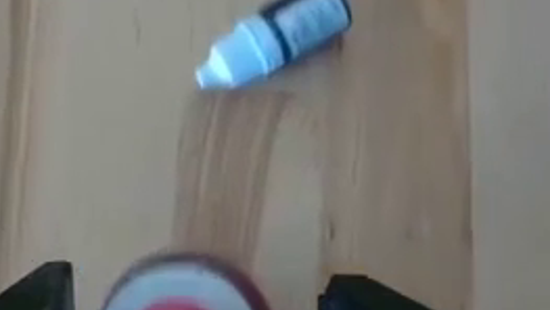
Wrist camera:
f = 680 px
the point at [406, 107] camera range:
21.9 centimetres.
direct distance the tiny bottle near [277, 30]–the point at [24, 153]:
8.7 centimetres.
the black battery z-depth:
Black battery not visible.
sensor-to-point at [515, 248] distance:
21.2 centimetres.
